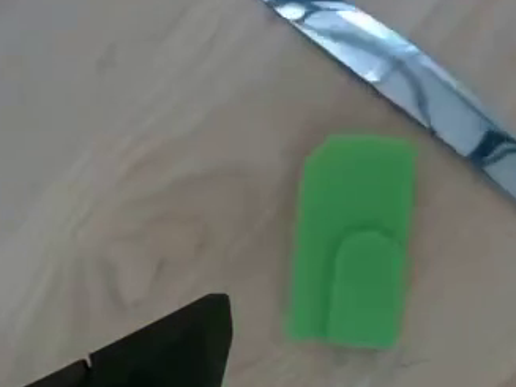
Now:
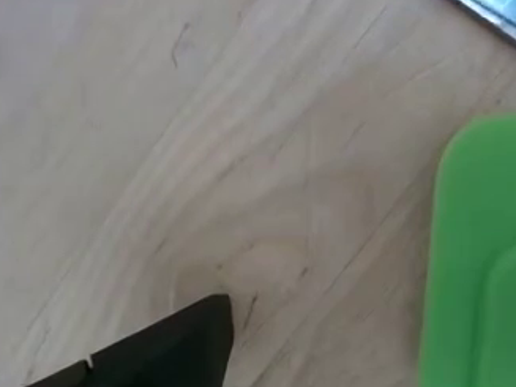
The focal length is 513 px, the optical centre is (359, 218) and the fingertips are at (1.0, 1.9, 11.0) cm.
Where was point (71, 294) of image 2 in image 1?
[10, 258]
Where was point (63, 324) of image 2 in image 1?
[3, 280]
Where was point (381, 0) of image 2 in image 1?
[264, 40]
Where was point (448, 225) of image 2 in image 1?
[308, 210]
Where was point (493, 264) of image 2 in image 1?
[339, 244]
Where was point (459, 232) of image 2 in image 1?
[316, 217]
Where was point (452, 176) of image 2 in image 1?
[311, 180]
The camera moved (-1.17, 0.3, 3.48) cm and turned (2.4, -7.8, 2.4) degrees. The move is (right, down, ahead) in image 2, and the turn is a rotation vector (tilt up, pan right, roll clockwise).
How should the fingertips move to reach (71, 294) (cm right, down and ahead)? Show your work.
In image 1: (10, 258)
Lens distortion: small, but the point shifts too little to triangulate reliably
Estimated depth: about 10.4 cm
Right of the camera = (x - centre x) * depth / focal length = (71 - 359) * 10.4 / 513 = -5.8 cm
Down from the camera = (y - centre y) * depth / focal length = (294 - 218) * 10.4 / 513 = 1.5 cm
Offset = (right, down, depth) - fingertips = (-5.8, 1.5, 10.4) - (1.0, 1.9, 11.0) = (-6.8, -0.4, -0.6) cm
Would closing now pinch that exact spot? no
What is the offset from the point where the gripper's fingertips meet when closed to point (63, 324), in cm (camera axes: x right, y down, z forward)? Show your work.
In image 1: (3, 280)
Lens distortion: small, but the point shifts too little to triangulate reliably
Estimated depth: about 10.5 cm
Right of the camera = (x - centre x) * depth / focal length = (63 - 359) * 10.5 / 513 = -6.1 cm
Down from the camera = (y - centre y) * depth / focal length = (324 - 218) * 10.5 / 513 = 2.2 cm
Offset = (right, down, depth) - fingertips = (-6.1, 2.2, 10.5) - (1.0, 1.9, 11.0) = (-7.1, 0.3, -0.5) cm
Would closing now pinch that exact spot? no
